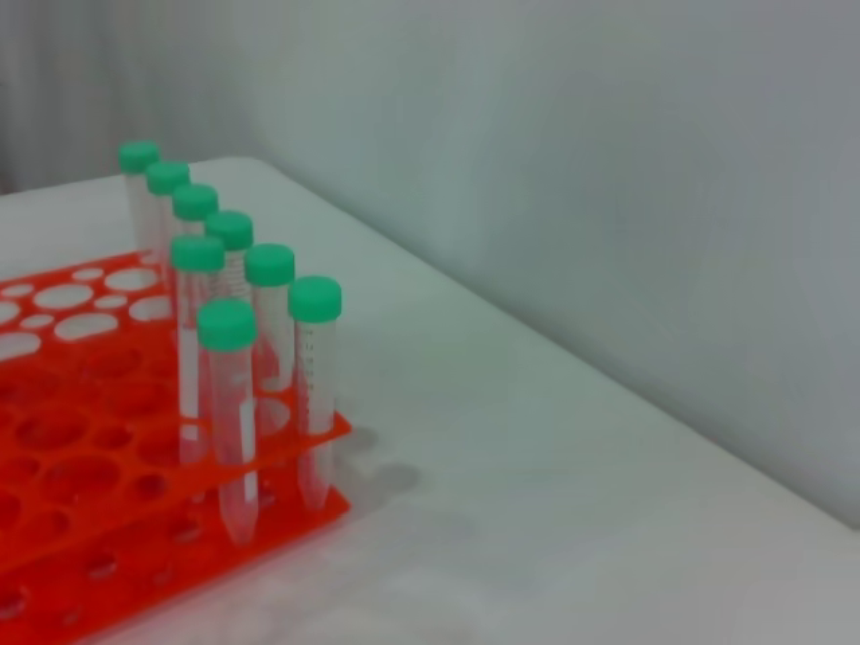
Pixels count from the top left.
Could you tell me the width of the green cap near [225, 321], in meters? 0.019
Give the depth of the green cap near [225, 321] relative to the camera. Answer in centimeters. 28.4
